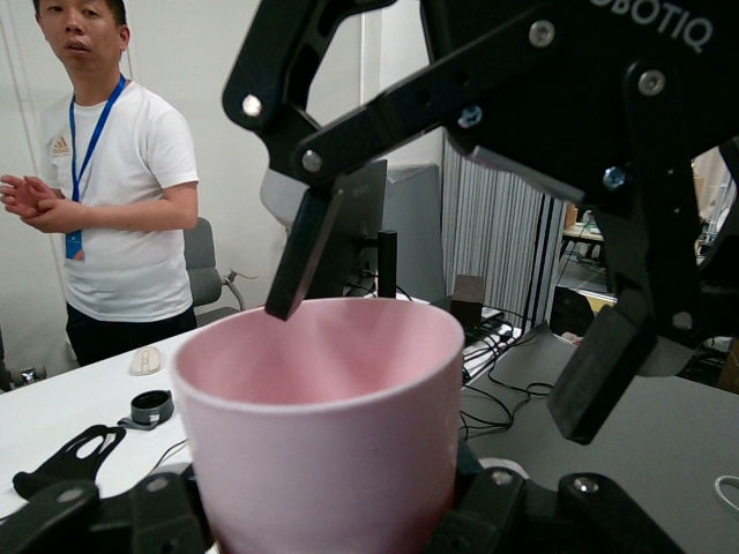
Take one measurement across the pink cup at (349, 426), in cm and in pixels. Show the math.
Actual span ≈ 5.9 cm
Endpoints: (186, 426), (456, 426)
Span in pixels = 456 - 186 = 270 px
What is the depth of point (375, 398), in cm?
8.3
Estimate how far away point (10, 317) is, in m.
1.799
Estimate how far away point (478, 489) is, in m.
0.106
